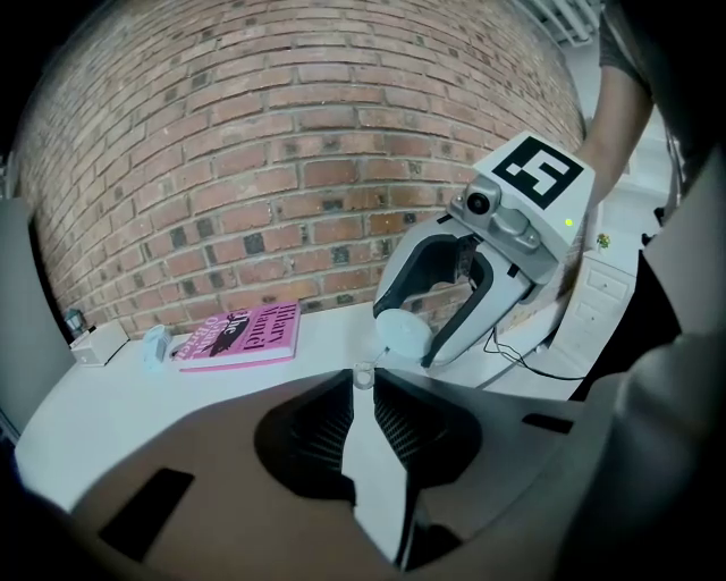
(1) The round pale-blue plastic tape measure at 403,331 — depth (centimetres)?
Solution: 12.3cm.
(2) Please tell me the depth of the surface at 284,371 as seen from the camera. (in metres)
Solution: 0.229m.
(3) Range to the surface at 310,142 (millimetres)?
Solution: 266mm.
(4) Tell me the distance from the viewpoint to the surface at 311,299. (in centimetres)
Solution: 39.3cm.
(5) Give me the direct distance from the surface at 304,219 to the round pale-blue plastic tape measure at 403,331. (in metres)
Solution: 0.303m.
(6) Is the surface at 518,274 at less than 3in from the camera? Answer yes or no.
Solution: No.
